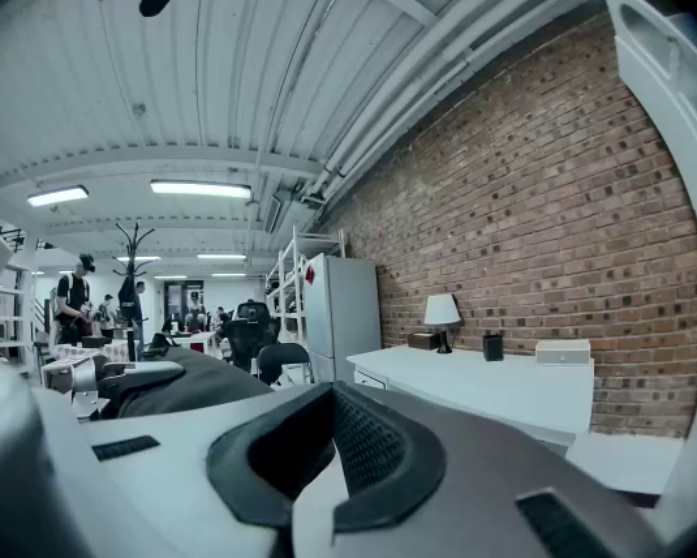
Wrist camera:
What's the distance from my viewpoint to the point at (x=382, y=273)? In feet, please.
6.1
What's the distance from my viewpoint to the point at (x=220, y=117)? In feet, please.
4.5
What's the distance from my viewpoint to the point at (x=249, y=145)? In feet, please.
5.9
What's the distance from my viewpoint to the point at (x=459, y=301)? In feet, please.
3.9
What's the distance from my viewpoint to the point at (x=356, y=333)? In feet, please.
5.3
